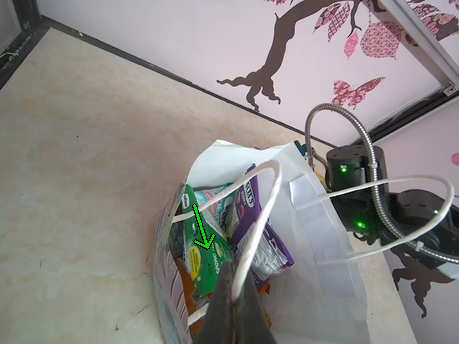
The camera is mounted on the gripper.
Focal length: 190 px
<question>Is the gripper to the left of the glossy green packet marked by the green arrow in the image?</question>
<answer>No</answer>
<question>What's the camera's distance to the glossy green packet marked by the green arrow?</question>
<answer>The glossy green packet marked by the green arrow sits about 0.213m away.</answer>
